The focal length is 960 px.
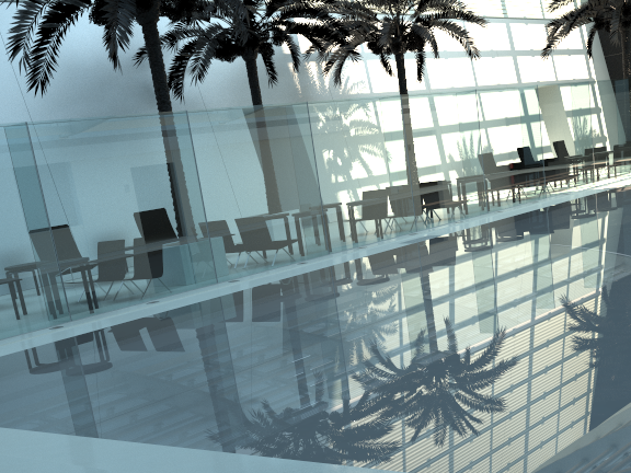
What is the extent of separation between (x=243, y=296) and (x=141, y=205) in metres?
2.11

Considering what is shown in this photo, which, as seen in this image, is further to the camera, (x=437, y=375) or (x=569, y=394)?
(x=437, y=375)

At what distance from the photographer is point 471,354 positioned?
25.3 ft

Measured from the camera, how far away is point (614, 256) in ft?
40.1

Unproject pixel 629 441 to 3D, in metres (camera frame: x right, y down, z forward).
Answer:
(1.68, 1.07, 4.94)

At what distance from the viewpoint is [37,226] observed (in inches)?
519

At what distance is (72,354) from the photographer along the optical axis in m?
10.8

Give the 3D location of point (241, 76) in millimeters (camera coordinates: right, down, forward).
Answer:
(-1882, -3993, 26193)

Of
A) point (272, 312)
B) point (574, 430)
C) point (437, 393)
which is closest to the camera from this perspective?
point (574, 430)

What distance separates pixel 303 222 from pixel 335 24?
679 cm

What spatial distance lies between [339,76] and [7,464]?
22607mm

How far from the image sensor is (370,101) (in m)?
18.9

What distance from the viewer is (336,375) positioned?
302 inches

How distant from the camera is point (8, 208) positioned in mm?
12883

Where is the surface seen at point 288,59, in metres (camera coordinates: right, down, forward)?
(-0.71, -4.66, 27.74)

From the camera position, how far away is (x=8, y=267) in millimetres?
12782

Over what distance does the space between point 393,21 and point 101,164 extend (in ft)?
43.7

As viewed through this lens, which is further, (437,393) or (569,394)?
(437,393)

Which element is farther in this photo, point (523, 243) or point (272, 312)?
point (523, 243)

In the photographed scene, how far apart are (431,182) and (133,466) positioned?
15.2 m

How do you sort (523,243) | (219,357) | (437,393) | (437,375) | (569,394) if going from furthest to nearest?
1. (523,243)
2. (219,357)
3. (437,375)
4. (437,393)
5. (569,394)

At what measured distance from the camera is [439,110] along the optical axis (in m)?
20.7

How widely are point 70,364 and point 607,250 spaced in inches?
283
